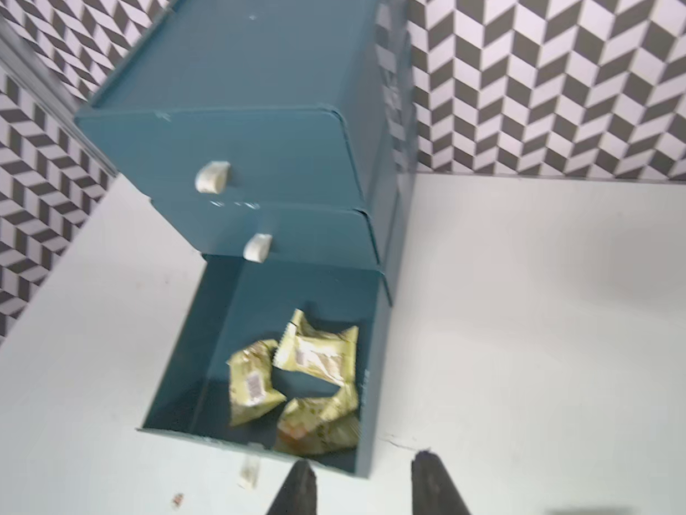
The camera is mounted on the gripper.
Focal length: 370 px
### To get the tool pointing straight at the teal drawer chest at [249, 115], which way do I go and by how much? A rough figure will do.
Left: 5 centimeters / up: 6 centimeters

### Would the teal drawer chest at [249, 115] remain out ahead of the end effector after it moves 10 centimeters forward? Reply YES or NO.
YES

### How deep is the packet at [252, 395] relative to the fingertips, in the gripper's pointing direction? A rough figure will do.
About 18 centimeters

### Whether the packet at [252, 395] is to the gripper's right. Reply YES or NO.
NO

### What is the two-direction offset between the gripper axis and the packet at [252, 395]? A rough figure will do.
Left: 8 centimeters / down: 16 centimeters

